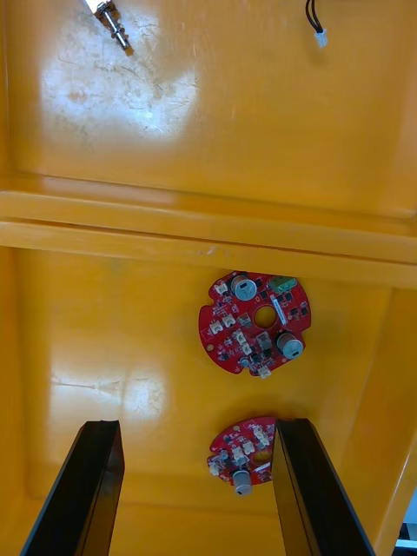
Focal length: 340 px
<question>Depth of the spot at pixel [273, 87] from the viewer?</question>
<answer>around 231 millimeters</answer>
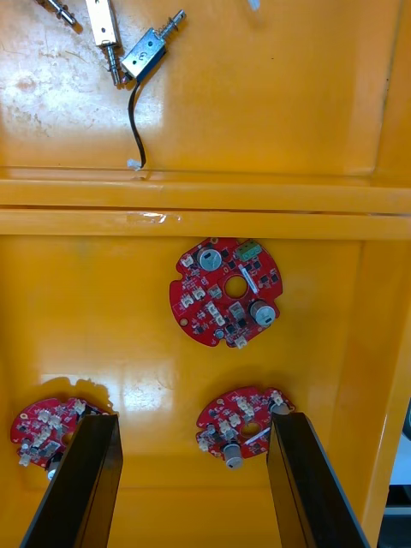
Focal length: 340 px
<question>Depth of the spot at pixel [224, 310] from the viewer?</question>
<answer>around 270 millimeters</answer>
